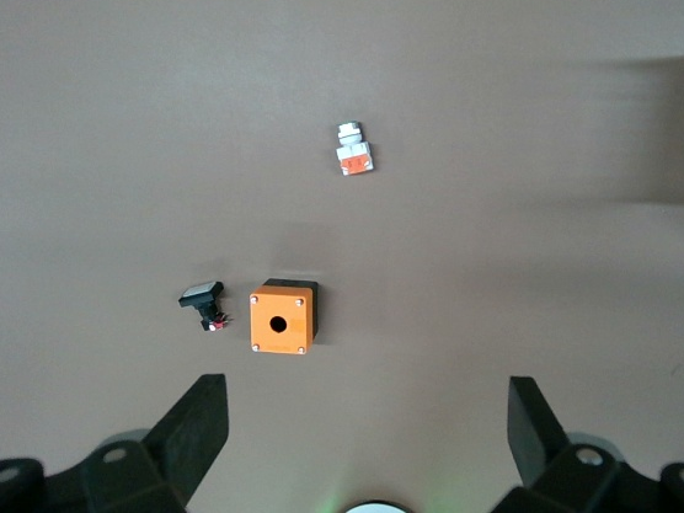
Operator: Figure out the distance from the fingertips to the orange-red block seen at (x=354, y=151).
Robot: 445 mm
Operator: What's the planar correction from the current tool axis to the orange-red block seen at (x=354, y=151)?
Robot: 42 mm to the left; 112 mm up
